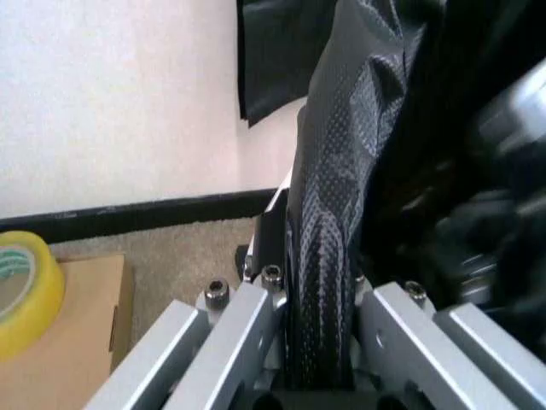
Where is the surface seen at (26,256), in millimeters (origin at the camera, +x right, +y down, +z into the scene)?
(-331, 50, 370)

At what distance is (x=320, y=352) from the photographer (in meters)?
0.084

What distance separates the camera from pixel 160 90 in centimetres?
38.3

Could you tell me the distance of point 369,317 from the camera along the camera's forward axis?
0.084 m

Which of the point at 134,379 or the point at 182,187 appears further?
the point at 182,187

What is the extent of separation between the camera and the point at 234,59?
38.3 centimetres

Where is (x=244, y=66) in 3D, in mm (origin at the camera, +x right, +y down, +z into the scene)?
(-31, -124, 325)

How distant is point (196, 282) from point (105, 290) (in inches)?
5.45

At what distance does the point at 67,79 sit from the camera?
346mm

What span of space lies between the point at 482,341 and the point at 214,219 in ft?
1.644

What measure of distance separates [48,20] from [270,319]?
1.256ft

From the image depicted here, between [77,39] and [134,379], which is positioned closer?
[134,379]

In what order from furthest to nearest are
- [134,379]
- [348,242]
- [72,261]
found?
[72,261] → [348,242] → [134,379]

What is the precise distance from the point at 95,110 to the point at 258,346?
40.3 cm

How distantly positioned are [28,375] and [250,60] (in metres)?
0.386

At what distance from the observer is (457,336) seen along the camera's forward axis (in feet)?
0.239

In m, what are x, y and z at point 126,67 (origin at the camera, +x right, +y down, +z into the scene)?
(-0.187, -0.135, 0.355)

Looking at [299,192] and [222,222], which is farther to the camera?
[222,222]

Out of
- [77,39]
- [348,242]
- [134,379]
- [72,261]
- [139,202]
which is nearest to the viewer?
[134,379]

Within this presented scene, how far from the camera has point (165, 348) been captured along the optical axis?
68 mm

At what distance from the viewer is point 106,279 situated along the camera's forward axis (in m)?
0.403

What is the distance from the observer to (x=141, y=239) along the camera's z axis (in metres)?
0.505
